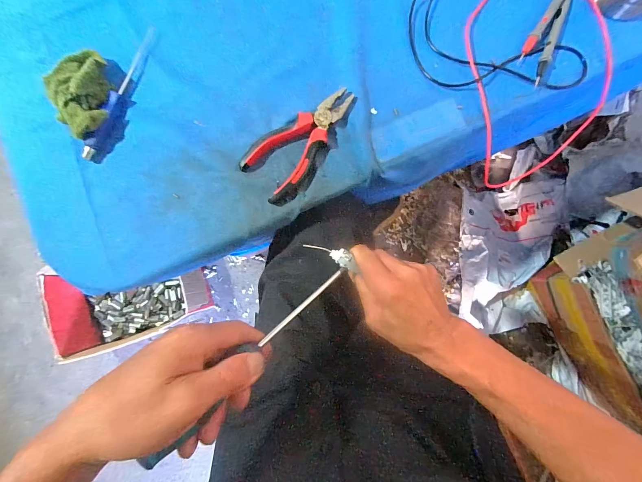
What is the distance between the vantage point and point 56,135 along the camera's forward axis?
0.401m

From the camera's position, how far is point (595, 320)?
70.5 cm

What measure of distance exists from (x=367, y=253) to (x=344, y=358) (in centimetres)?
14.1

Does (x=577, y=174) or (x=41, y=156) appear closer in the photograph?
(x=41, y=156)

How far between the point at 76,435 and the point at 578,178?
3.583ft

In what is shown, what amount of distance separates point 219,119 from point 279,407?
0.363 m

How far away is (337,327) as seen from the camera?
15.74 inches

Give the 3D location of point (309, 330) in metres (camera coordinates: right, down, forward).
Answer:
(-0.015, 0.118, 0.405)

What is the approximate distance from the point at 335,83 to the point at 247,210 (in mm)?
192

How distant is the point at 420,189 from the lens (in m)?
1.006

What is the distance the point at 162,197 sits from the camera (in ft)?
1.270

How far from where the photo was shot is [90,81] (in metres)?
0.373

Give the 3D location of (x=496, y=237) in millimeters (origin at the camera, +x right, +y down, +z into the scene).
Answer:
(534, -11, 933)

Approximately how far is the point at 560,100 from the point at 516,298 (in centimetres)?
55.7

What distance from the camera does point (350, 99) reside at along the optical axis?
36.9 centimetres

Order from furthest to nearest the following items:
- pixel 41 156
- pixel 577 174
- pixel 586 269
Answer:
pixel 577 174, pixel 586 269, pixel 41 156

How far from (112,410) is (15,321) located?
1.349m

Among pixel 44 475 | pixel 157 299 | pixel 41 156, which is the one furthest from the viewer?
pixel 157 299

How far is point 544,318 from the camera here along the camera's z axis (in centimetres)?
92.3

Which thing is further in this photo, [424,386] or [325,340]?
[325,340]

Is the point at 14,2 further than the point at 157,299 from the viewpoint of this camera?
No

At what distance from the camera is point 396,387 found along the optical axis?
14.21 inches

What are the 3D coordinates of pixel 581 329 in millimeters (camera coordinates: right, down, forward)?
(647, 220, 760)
